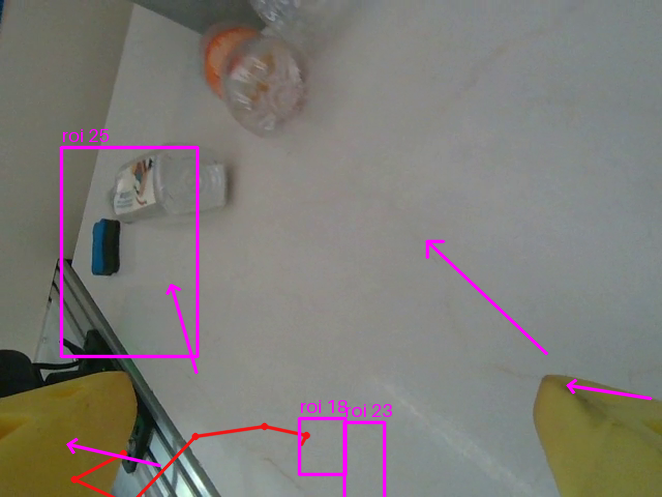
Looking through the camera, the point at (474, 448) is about 20.3 centimeters away.
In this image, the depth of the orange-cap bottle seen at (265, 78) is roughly 27.0 centimeters.
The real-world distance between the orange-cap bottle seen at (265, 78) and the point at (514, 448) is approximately 25.8 centimeters.
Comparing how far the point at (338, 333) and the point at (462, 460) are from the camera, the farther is the point at (338, 333).
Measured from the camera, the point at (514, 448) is 19.0 centimeters away.
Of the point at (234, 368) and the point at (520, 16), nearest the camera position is the point at (520, 16).
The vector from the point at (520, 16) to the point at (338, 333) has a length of 20.8 centimeters.
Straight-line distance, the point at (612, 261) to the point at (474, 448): 11.1 centimeters.
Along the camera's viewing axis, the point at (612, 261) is 17.3 centimeters out.
